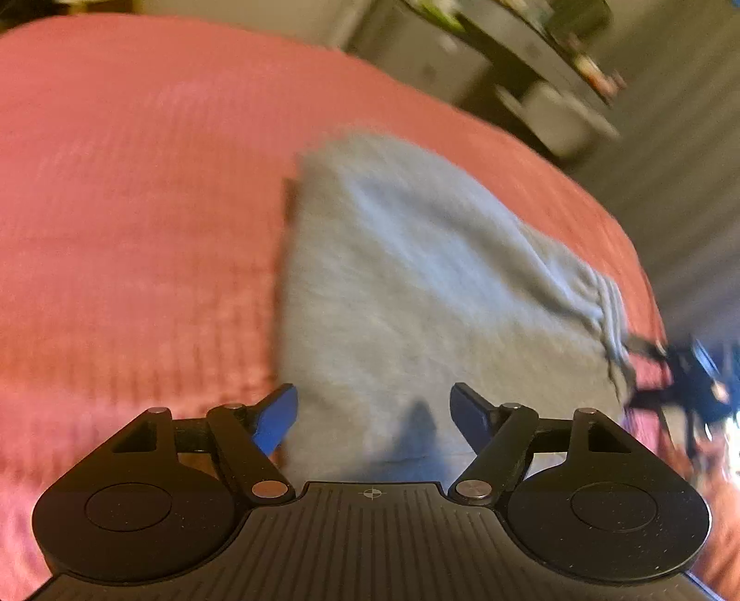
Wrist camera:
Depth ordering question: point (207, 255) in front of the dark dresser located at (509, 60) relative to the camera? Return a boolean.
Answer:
True
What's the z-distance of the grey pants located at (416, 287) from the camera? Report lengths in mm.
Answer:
213 millimetres
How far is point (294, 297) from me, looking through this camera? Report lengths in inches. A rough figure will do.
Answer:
7 inches
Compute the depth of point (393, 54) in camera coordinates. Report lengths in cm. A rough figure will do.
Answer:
111 centimetres
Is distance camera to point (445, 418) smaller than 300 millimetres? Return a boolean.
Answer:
True
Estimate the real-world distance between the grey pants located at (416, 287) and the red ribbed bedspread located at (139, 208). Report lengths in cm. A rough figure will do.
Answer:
19 centimetres
